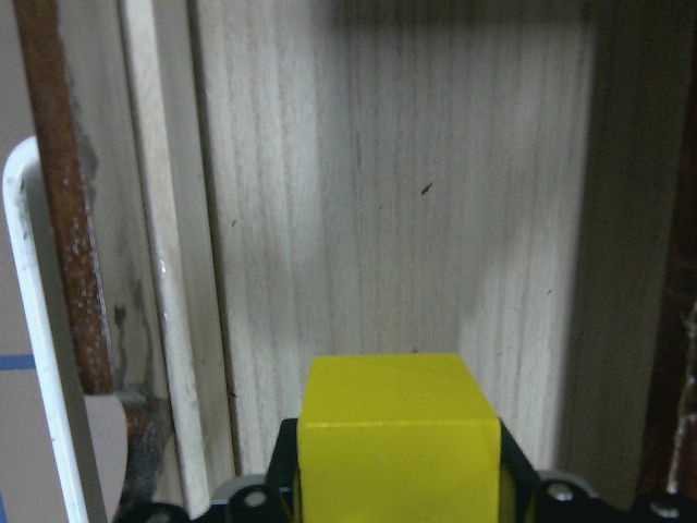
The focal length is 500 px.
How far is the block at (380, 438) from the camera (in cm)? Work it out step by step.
Real size ~ 5.0 cm
Endpoints: (298, 438), (500, 438)
Size in pixels = 500 - 298 = 202 px
Depth = focal length * real size / size in pixels = 500 * 5.0 / 202 = 12.4 cm
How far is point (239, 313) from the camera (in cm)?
19.5
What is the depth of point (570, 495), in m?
0.109
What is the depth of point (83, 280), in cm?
11.8
